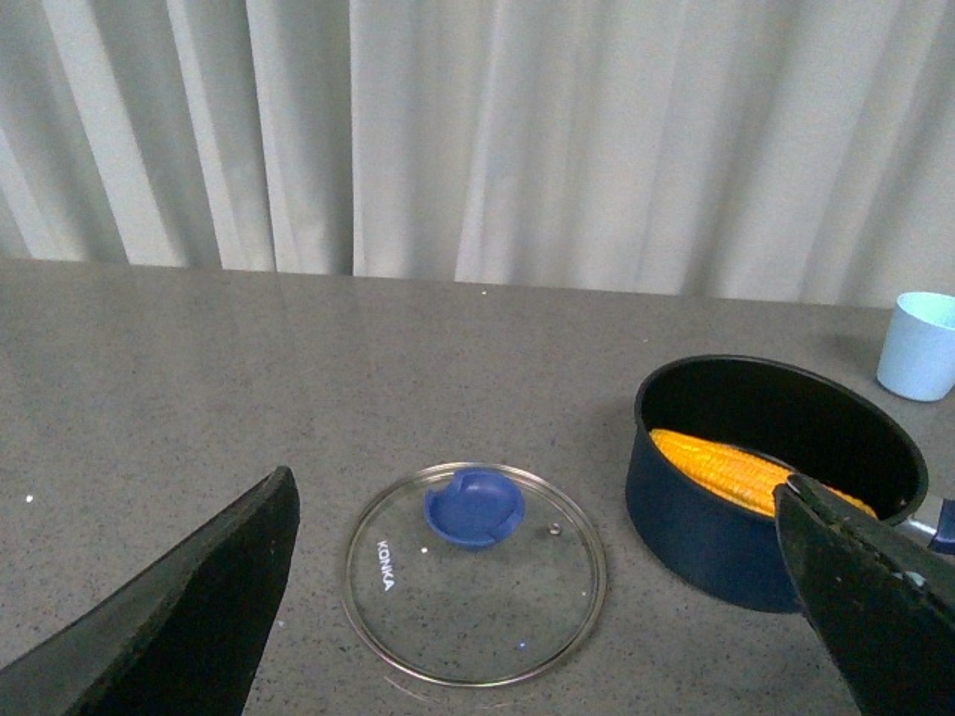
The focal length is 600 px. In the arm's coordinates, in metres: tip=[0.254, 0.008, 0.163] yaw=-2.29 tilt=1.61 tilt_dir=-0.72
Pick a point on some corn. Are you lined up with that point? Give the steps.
Corn: at (737, 476)
Going straight down, the gripper lands: below the image
Offset right in the image ≈ 0.162 m
Offset up in the image ≈ 0.216 m
Image right, in the arm's axes = (cos(yaw), sin(yaw)) = (cos(-2.29), sin(-2.29)) = (-0.659, -0.752)
Image up, in the arm's axes = (-sin(yaw), cos(yaw)) = (0.752, -0.659)
Move = offset right × image right + offset up × image up = 0.162 × (-0.659, -0.752) + 0.216 × (0.752, -0.659) = (0.056, -0.264) m
Target = tip + move = (0.254, 0.008) + (0.056, -0.264) = (0.310, -0.256) m
Length of the move = √(0.056² + (-0.264)²) = 0.270 m
Lined up (within 0.02 m)? 0.270 ≥ 0.02, so no
